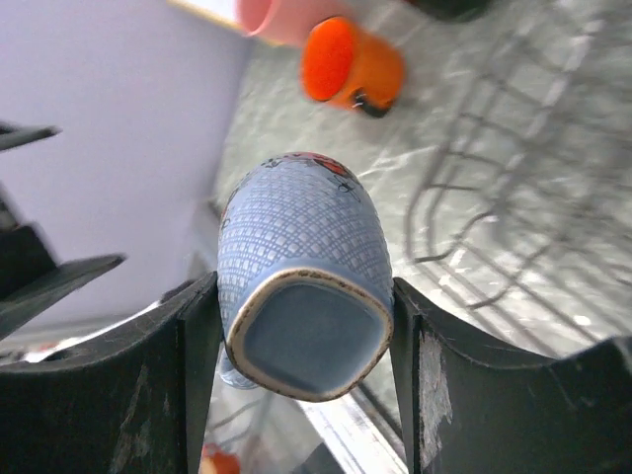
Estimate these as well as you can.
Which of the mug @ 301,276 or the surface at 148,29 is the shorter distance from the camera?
The mug @ 301,276 is closest.
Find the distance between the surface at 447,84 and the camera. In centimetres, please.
I'd estimate 39.6 cm.
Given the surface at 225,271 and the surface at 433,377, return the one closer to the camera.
The surface at 433,377 sits closer.
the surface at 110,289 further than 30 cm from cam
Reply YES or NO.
YES.
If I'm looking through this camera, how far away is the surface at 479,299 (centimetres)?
It's about 37.4 cm away.
